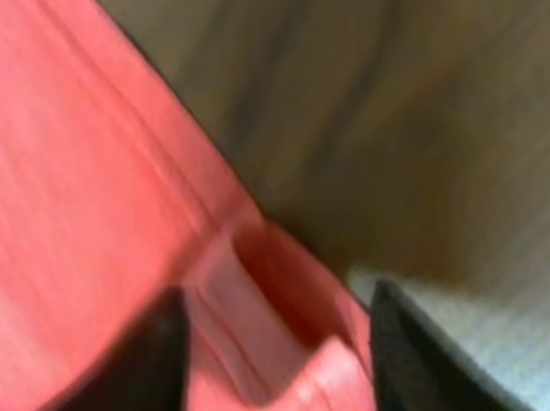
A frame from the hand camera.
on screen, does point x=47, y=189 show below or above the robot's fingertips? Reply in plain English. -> Point x=47, y=189 appears above the robot's fingertips in the photo.
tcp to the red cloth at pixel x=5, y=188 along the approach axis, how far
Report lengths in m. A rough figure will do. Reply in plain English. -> The red cloth at pixel x=5, y=188 lies ahead of the gripper tips, along the gripper axis, by 0.07 m.
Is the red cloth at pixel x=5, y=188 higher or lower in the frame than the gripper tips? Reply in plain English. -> The red cloth at pixel x=5, y=188 is higher in the frame.
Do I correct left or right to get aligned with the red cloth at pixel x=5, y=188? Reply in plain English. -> From the hand's current position, the red cloth at pixel x=5, y=188 is to the left.
